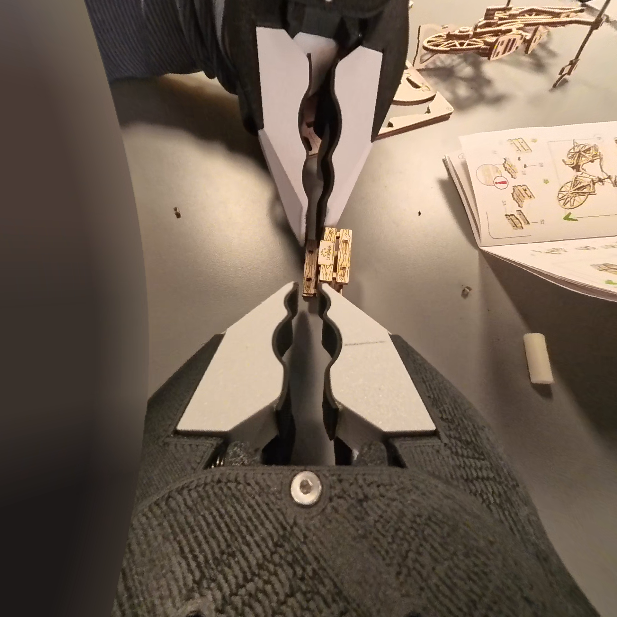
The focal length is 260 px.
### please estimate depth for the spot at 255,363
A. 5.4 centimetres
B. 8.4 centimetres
B

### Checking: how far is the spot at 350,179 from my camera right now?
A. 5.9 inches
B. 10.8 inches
A

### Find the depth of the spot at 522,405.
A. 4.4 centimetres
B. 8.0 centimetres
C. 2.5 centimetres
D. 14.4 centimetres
D

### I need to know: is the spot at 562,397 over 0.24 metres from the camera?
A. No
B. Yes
A

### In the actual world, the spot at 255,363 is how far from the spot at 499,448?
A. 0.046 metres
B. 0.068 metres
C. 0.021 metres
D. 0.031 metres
B

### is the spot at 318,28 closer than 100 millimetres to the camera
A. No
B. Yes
A

